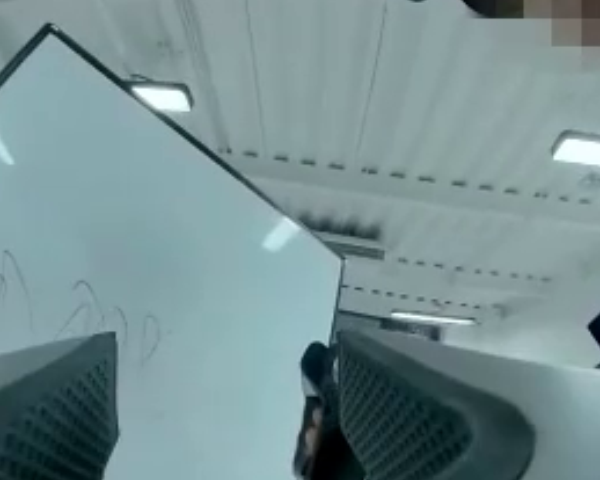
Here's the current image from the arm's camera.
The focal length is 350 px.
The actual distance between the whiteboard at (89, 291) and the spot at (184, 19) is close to 6 feet.
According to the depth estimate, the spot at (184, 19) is 6 feet from the camera.
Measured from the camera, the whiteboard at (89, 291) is 2 feet away.
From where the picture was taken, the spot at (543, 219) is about 9 feet away.
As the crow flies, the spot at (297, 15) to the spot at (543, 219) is 9 feet.
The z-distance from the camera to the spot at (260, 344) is 3 feet.
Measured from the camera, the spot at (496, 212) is 9 feet away.
